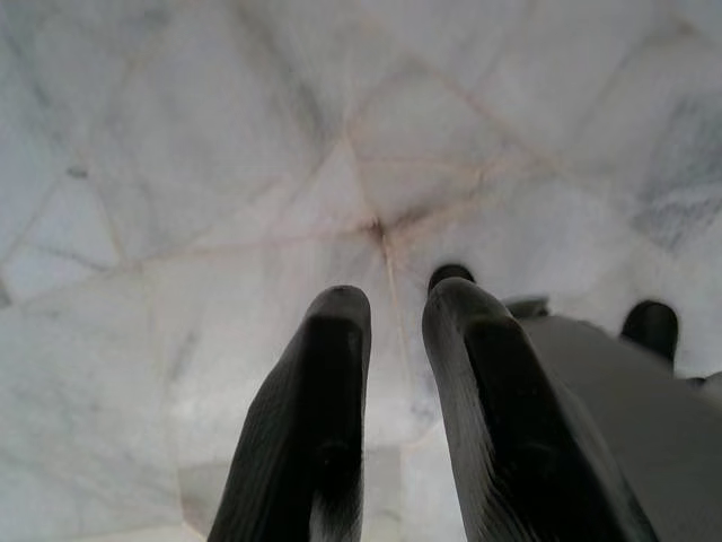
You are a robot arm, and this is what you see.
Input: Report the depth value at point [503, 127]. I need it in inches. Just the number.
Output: 24.7
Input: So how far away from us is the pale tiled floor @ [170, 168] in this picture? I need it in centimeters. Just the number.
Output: 67.1
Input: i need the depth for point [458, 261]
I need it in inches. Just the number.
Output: 25.3
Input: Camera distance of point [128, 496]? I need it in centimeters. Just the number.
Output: 71.4
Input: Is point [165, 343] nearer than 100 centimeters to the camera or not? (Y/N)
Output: Y
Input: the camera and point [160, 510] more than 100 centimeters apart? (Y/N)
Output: N
